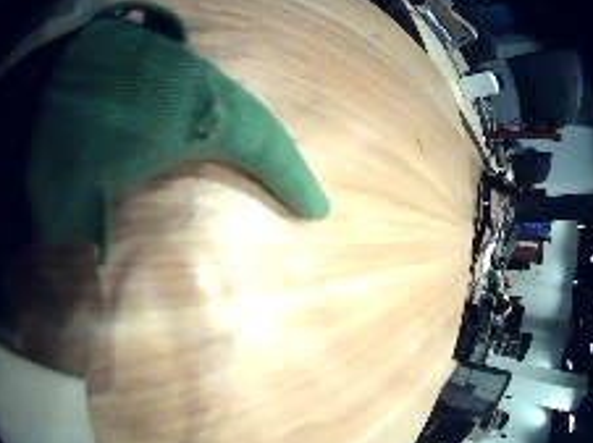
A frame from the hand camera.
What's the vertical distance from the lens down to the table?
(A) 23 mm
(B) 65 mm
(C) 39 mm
B
